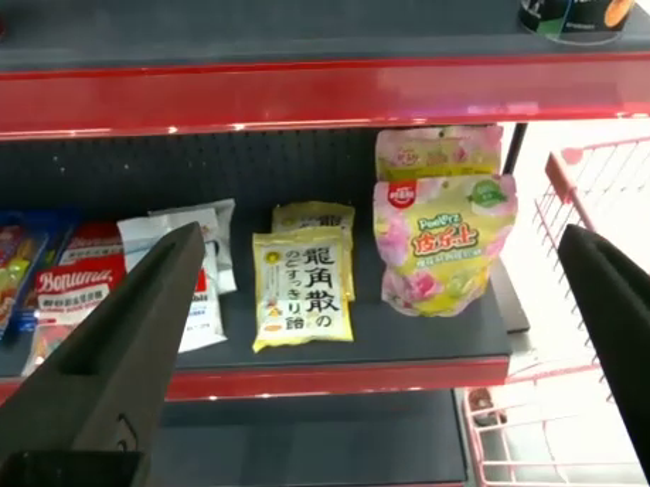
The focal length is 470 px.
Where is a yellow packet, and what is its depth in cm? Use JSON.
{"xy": [299, 255], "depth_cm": 66.9}
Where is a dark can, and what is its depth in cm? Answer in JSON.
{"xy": [579, 21], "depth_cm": 27.3}
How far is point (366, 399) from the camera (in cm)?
98.2
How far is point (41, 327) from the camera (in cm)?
61.9
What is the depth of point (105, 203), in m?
0.760
